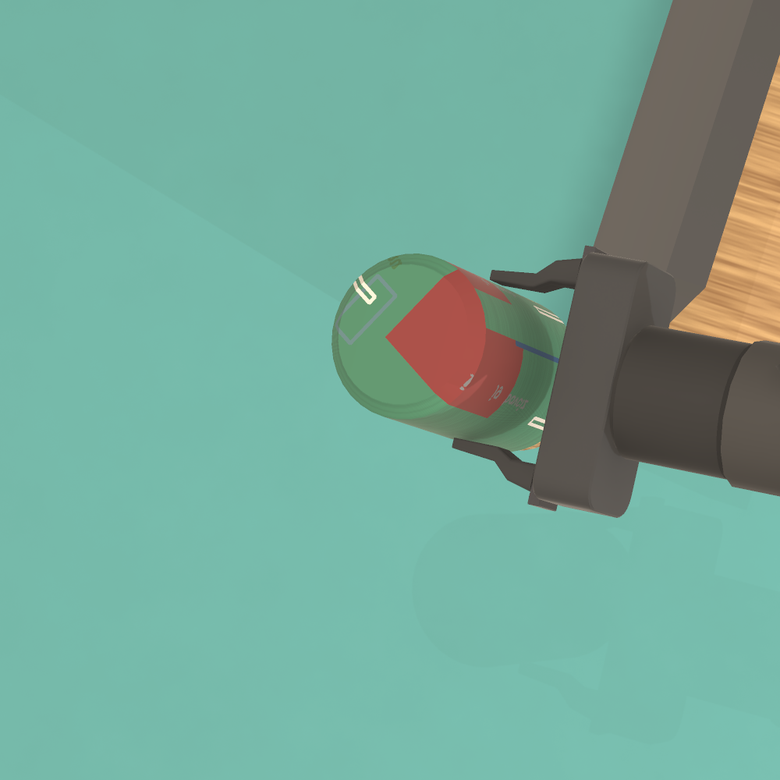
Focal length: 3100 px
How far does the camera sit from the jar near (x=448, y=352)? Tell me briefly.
Maybe 1.35 m.
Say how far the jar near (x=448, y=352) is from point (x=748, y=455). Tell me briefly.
About 0.14 m.
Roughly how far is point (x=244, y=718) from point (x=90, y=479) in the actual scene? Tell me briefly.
0.22 m or so.
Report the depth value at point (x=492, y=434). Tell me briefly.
Depth: 1.42 m.
